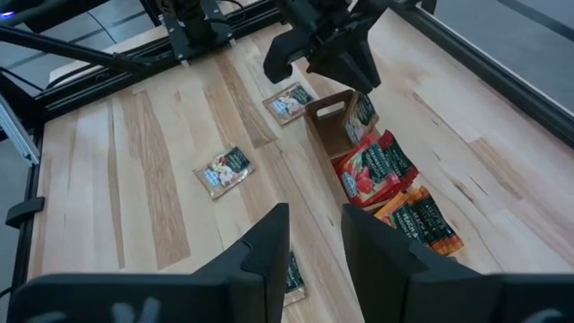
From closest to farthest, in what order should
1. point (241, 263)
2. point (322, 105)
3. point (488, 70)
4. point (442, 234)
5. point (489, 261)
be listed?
point (241, 263)
point (442, 234)
point (489, 261)
point (322, 105)
point (488, 70)

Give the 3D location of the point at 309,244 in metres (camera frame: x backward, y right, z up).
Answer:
(-0.357, 0.026, -0.098)

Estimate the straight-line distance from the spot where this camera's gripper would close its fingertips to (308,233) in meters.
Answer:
0.265

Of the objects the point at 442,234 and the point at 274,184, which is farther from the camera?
the point at 274,184

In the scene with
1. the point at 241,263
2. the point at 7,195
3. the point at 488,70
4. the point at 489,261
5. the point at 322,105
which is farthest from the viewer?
the point at 7,195

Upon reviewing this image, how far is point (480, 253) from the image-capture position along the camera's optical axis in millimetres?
317

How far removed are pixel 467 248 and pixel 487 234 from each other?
2.9 cm

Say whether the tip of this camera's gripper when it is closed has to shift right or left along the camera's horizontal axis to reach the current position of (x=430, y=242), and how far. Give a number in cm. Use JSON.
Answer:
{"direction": "right", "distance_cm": 12.3}

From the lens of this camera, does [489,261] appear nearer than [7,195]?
Yes

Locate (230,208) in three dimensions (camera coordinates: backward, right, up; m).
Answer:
(-0.403, -0.079, -0.062)

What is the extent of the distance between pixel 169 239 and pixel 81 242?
0.141 meters

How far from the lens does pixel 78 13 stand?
777 millimetres

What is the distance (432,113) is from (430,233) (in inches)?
8.56

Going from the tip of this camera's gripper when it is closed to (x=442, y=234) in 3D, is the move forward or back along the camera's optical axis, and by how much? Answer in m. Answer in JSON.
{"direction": "forward", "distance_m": 0.163}

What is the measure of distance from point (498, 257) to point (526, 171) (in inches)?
4.77

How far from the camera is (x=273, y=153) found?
1.438ft

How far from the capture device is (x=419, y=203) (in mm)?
291

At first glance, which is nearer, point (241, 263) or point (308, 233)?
point (241, 263)

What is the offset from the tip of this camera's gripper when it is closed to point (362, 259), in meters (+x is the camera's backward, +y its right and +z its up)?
(0.025, 0.011, -0.009)

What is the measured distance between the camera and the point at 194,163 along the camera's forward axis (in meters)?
0.456

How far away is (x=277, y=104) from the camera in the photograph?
48.7cm

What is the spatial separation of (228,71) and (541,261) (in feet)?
1.767

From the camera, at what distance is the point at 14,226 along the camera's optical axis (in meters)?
0.458

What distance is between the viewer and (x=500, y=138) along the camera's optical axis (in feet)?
1.259

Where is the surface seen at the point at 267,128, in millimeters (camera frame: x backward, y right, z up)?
(-466, -33, 56)

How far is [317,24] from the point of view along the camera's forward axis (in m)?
0.323

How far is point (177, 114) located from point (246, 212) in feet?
0.803
